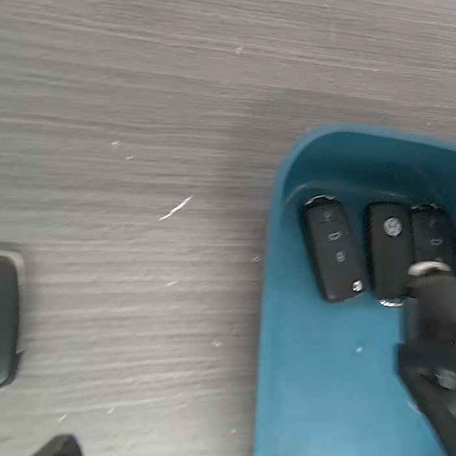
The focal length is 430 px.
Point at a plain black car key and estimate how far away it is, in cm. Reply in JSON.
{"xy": [388, 222], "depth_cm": 30.2}
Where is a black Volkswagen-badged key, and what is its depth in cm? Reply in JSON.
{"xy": [435, 247], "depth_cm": 30.7}
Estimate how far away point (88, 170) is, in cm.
28.0
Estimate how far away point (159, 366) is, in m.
0.26
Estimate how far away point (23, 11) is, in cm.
29.3
